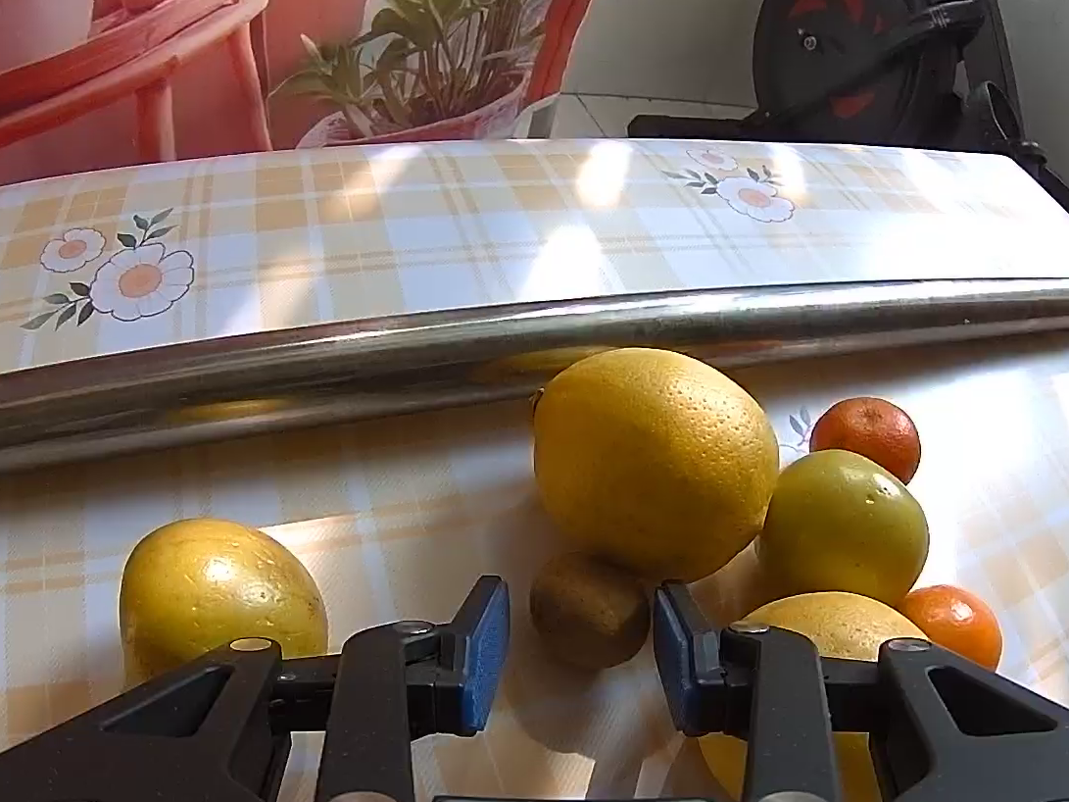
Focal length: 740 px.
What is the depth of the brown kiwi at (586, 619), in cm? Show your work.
Actual size ≈ 2.5 cm
Opposite edges: (568, 664), (609, 564)
Size in pixels = √((609 - 568)² + (664 - 564)²) = 108 px
Depth = focal length × actual size / size in pixels = 740 × 2.5 / 108 = 17.1 cm
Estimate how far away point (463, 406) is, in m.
0.206
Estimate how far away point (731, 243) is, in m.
0.305
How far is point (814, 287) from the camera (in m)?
0.247
